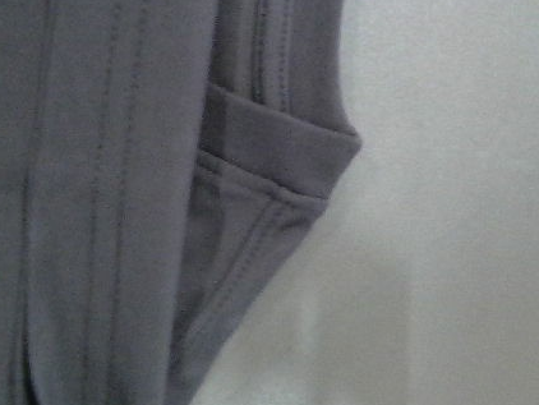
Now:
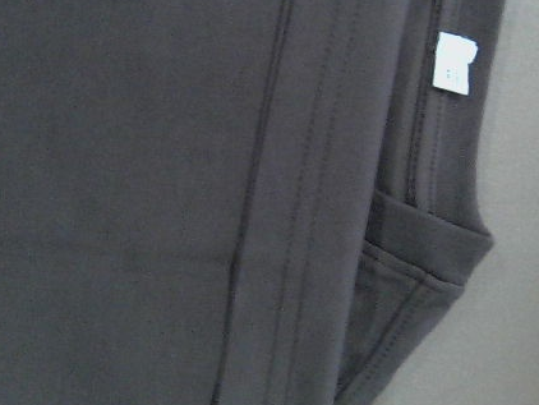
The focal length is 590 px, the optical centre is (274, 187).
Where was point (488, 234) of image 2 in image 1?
[355, 135]
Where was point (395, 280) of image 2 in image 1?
[242, 197]
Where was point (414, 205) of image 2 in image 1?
[262, 101]
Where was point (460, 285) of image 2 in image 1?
[322, 199]
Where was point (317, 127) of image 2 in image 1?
[126, 1]
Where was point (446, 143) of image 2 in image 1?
[299, 22]
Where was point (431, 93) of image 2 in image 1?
out of view
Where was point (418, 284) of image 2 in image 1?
[270, 200]
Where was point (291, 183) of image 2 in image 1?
[96, 77]
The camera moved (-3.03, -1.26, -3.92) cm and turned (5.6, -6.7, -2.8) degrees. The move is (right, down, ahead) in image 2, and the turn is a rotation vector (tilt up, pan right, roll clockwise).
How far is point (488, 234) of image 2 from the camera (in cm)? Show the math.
Same point in image 1: (355, 135)
Lens distortion: small
With the camera's turn undone = (355, 135) rotated by (-5.6, 6.7, 2.8) degrees = (427, 198)
Disparity in x = 427 - 488 = -61 px
Pixels from centre = 427 - 274 = 153 px
Depth = (focal length * move right - pixels from centre * move ahead) / disparity = (590 * (-3.03) - 153 * (-3.92)) / (-61) = (-1787.7 - (-599.76)) / (-61) = -1187.94 / (-61) = 19.5 cm
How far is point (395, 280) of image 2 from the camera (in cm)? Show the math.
Same point in image 1: (242, 197)
Lens distortion: small
With the camera's turn undone = (242, 197) rotated by (-5.6, 6.7, 2.8) degrees = (309, 255)
Disparity in x = 309 - 395 = -86 px
Pixels from centre = 309 - 274 = 35 px
Depth = (focal length * move right - pixels from centre * move ahead) / disparity = (590 * (-3.03) - 35 * (-3.92)) / (-86) = (-1787.7 - (-137.2)) / (-86) = -1650.5 / (-86) = 19.2 cm
